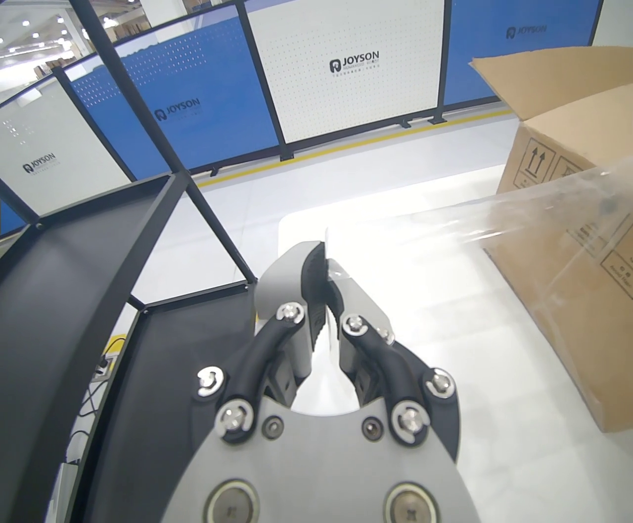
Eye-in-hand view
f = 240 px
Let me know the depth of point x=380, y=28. Approx. 169.0 centimetres
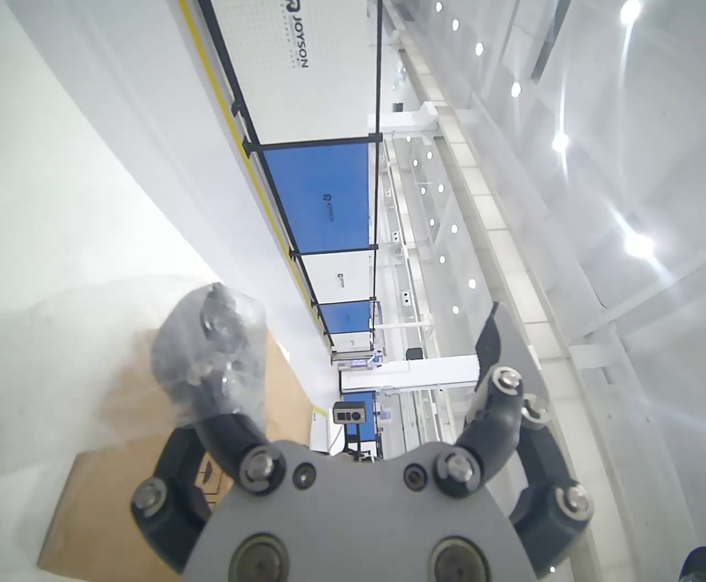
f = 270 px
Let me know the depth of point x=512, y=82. Approx. 548.1 centimetres
